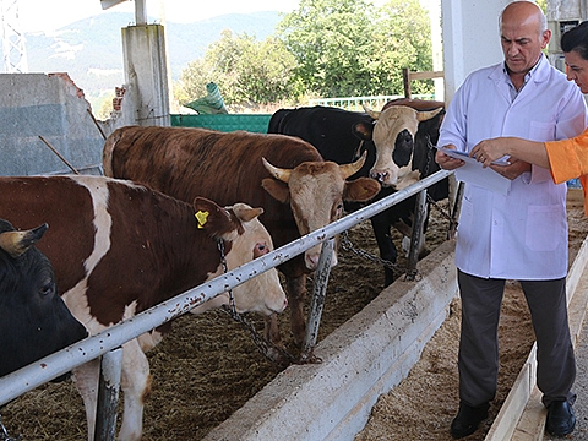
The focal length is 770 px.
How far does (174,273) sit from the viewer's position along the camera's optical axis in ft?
13.1

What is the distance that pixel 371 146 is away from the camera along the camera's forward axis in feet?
22.0

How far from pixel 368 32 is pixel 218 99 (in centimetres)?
2577

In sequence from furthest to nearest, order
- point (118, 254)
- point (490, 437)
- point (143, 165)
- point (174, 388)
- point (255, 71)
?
1. point (255, 71)
2. point (143, 165)
3. point (174, 388)
4. point (118, 254)
5. point (490, 437)

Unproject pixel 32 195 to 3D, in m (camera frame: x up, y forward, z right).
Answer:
(0.12, 3.50, -1.20)

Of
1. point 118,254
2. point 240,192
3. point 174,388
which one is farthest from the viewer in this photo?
point 240,192

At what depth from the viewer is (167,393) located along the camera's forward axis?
14.0 feet

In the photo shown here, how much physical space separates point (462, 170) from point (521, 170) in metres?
0.28

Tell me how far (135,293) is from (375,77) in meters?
35.2

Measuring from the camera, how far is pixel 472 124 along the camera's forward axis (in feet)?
11.5

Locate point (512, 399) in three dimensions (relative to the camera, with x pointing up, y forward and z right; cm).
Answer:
(-79, 340, 97)

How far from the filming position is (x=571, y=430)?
3.57m

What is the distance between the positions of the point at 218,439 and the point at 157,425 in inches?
45.1

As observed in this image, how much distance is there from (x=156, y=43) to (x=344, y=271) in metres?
8.90

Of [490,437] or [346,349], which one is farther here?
[346,349]

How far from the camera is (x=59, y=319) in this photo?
2500 mm

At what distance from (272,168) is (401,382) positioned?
151 cm

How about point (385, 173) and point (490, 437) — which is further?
point (385, 173)

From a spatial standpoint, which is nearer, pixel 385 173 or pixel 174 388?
pixel 174 388

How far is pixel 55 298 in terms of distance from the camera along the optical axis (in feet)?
8.27

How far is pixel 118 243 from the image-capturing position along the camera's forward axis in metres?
3.62

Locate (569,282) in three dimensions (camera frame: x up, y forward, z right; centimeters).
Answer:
(-43, 531, 190)

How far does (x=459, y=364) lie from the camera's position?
3663 mm
